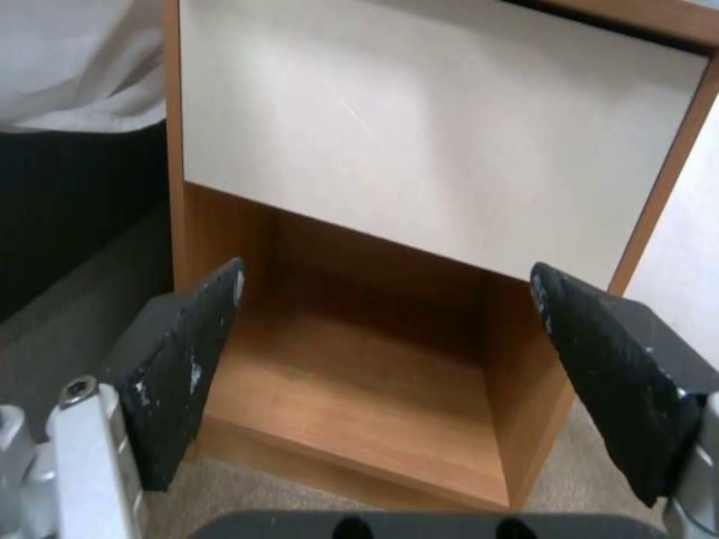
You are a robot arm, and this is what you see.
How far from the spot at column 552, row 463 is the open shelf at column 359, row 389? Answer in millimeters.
I'd say 323 mm.
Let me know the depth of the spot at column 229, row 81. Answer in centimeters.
It's roughly 26.7 cm from the lens.
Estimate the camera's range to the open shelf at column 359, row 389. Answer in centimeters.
About 48.4 cm.
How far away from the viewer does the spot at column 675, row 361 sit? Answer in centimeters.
Looks like 8.0 cm.
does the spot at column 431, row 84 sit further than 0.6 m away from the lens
no
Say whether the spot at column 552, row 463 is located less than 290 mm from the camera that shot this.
no
